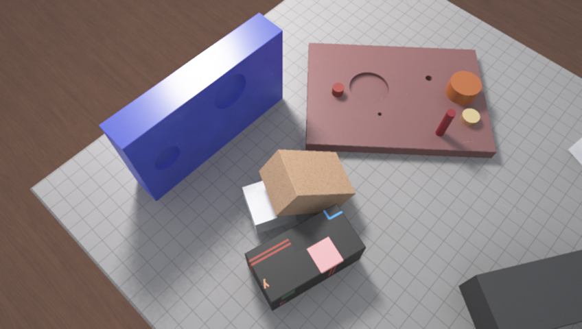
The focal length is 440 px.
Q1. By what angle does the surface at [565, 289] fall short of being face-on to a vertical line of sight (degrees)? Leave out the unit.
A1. 0

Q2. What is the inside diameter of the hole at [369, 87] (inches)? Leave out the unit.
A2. 1.8

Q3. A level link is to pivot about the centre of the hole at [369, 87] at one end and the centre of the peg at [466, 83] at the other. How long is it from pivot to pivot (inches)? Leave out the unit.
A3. 4.2

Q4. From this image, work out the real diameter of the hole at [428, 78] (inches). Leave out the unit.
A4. 0.3

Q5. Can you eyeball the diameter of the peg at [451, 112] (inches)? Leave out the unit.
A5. 0.4

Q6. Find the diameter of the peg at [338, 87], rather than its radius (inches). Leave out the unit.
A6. 0.5

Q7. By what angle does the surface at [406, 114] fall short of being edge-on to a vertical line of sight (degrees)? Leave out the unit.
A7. 90

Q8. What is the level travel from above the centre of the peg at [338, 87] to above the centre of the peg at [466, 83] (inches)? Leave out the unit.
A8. 5.6

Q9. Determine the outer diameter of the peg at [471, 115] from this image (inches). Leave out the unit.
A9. 0.8

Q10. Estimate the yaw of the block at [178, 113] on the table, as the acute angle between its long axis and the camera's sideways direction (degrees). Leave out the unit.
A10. 46

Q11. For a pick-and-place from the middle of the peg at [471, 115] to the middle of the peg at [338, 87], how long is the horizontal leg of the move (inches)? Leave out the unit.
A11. 5.9

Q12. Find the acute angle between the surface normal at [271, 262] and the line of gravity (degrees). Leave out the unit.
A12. 0

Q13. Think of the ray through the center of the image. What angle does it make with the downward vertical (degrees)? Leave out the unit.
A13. 28

